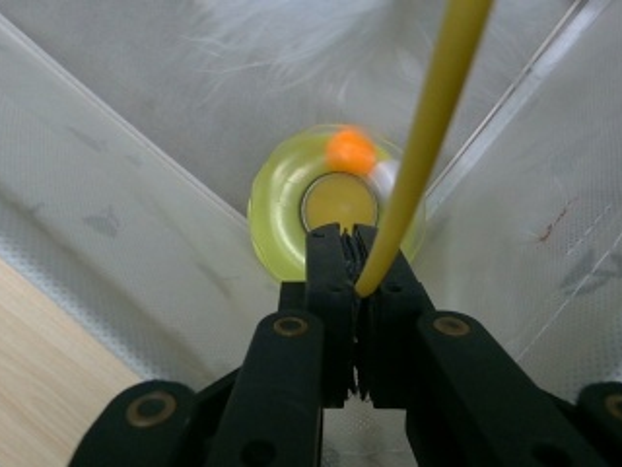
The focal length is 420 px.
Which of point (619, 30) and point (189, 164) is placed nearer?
point (619, 30)

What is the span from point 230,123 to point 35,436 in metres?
0.266

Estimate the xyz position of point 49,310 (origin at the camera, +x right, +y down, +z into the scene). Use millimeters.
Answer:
(-183, 54, 292)

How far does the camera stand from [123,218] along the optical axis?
0.480 feet

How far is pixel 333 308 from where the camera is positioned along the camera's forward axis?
0.271ft

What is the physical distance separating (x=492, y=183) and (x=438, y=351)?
17.2 cm

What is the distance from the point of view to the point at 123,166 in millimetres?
202

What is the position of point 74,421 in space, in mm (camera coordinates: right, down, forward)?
(-169, 134, 299)

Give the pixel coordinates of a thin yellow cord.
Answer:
[422,125]

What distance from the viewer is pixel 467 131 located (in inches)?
9.97

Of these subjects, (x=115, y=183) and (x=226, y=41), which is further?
(x=226, y=41)

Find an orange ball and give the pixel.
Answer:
[348, 150]

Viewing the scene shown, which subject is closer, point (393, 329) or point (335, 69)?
point (393, 329)

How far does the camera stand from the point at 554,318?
0.103 metres

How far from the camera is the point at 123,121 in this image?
0.268m

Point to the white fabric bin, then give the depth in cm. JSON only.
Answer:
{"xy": [43, 176], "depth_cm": 12.8}

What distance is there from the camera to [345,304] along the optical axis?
83mm

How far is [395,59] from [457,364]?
0.228m

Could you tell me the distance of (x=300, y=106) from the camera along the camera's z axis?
260mm

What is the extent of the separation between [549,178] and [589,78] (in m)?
0.066
